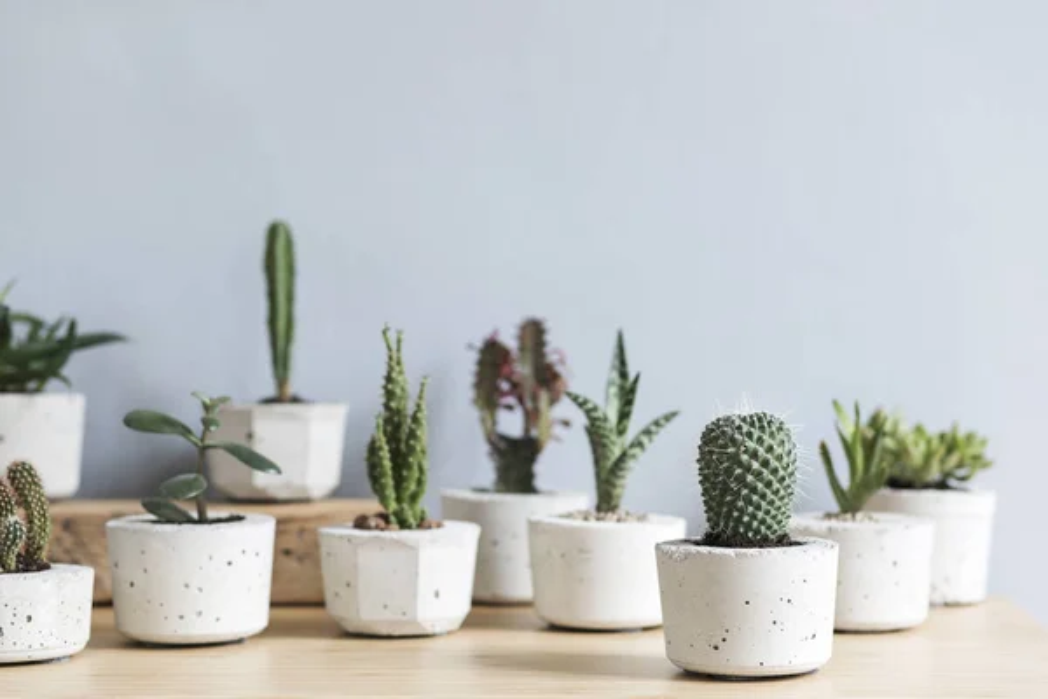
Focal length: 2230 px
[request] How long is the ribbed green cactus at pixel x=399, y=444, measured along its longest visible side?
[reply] 3.9 inches.
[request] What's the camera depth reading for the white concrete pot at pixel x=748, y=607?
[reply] 39.3 inches.
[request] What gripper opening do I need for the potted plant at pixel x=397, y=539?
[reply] 3.1 inches.
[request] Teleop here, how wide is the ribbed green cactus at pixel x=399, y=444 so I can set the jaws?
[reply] 1.1 inches.
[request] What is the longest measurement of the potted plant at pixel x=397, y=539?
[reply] 5.9 inches.
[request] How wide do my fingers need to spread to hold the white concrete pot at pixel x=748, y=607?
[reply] 3.0 inches.
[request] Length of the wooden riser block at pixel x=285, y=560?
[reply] 6.9 inches.
